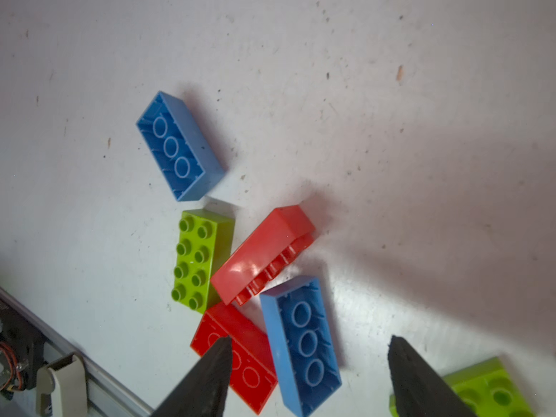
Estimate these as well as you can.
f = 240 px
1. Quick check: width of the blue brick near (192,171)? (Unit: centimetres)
approximately 3.7 centimetres
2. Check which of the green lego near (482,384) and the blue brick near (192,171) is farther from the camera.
the blue brick
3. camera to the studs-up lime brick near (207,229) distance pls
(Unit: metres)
approximately 0.157 metres
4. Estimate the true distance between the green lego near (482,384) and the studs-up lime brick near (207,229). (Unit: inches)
approximately 6.7 inches
